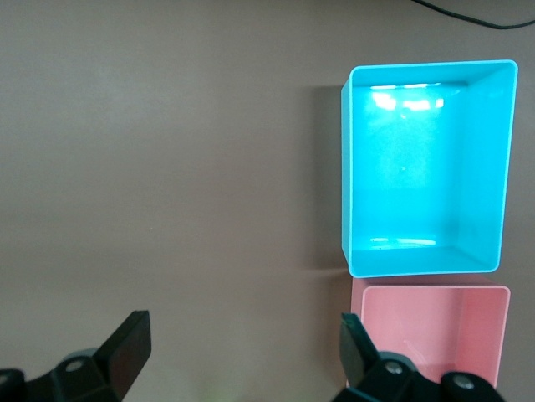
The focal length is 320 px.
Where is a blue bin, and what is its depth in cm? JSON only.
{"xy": [428, 127], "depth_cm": 56.5}
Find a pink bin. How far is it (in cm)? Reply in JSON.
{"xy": [439, 320], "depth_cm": 63.1}
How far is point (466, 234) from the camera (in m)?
0.575
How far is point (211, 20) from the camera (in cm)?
53.3
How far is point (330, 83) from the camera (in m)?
0.551
